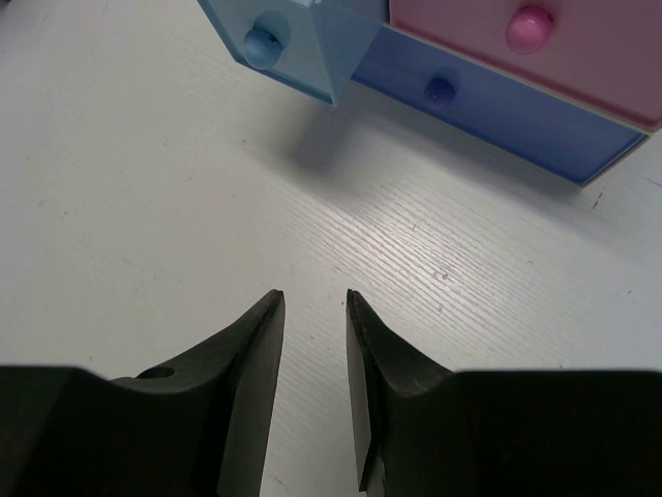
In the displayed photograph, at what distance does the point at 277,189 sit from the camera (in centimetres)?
31.4

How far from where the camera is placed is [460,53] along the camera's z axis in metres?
0.221

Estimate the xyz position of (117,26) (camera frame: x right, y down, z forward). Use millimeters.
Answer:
(-200, -213, 374)

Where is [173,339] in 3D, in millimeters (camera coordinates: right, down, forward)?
(-119, 64, 304)

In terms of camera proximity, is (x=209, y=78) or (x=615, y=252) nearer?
(x=615, y=252)

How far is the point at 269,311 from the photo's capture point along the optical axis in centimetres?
11.9

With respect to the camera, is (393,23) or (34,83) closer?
(393,23)

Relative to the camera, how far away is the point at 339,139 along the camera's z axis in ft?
1.027

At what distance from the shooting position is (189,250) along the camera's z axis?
0.316 metres

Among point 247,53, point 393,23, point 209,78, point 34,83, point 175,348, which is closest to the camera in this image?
point 247,53

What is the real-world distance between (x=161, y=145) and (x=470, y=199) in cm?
25.3

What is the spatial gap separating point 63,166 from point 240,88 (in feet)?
0.563

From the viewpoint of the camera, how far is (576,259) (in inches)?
10.55

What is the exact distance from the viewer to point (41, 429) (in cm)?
3.1

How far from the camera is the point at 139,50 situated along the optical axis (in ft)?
1.193

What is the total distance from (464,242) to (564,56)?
0.128 metres

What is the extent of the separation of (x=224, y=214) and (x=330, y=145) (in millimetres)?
98

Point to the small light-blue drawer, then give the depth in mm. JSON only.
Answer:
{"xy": [300, 41], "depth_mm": 186}
